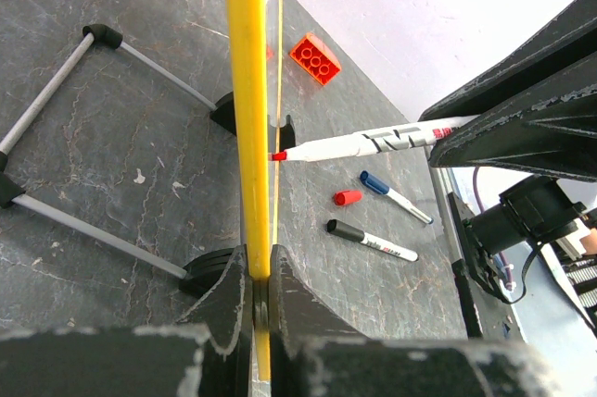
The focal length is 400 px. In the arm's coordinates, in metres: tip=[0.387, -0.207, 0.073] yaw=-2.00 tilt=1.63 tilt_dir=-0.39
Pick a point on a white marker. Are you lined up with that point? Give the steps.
White marker: pixel (416, 134)
Going straight down, the gripper lands at: (174, 322)
Error right in the image: about 0.035 m
Error up in the image: about 0.041 m
Image right, in the arm's axes = (cos(yaw), sin(yaw)) = (cos(-2.00), sin(-2.00)) = (-0.416, -0.909)
Image up, in the arm's axes = (-sin(yaw), cos(yaw)) = (0.909, -0.416)
Move = error right * image right + error up * image up = 0.035 * (-0.416, -0.909) + 0.041 * (0.909, -0.416) = (0.023, -0.049) m
Target = tip + move = (0.387, -0.207) + (0.023, -0.049) = (0.410, -0.256) m
Length of the move = sqrt(0.023^2 + (-0.049)^2) = 0.054 m
Lined up (within 0.02 m)? 0.054 >= 0.02, so no
